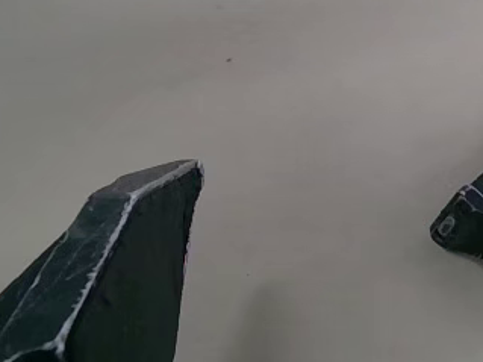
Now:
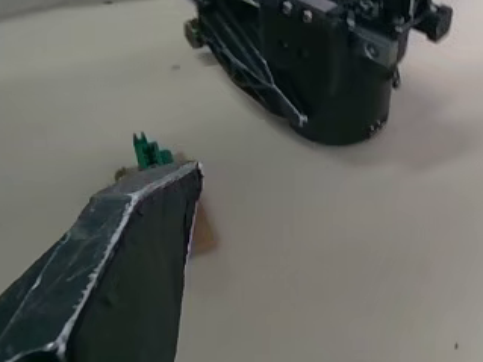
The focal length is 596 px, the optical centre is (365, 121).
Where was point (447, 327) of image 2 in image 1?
[225, 40]
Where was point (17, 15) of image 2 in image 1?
out of view
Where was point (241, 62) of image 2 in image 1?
moved
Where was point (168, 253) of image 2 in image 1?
on the gripper
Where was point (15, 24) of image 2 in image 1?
out of view
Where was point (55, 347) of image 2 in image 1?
on the gripper
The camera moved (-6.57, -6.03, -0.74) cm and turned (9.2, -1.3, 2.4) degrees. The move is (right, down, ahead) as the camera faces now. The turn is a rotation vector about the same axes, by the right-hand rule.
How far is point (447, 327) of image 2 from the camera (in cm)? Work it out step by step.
Same point in image 1: (225, 40)
Lens distortion: small
Without the rotation = (225, 40) rotated by (-9.2, 1.3, -2.4) degrees = (239, 142)
Disparity in x = 239 - 447 = -208 px
Pixels from centre = 239 - 365 = -126 px
Depth = (focal length · move right - pixels from centre · move ahead) / disparity = (596 · (-6.57) - (-126) · (-0.74)) / (-208) = (-3915.72 - 93.24) / (-208) = -4008.96 / (-208) = 19.3 cm
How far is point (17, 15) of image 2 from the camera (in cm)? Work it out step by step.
Same point in image 1: out of view, so can't triangulate
Depth ≈ 31.3 cm
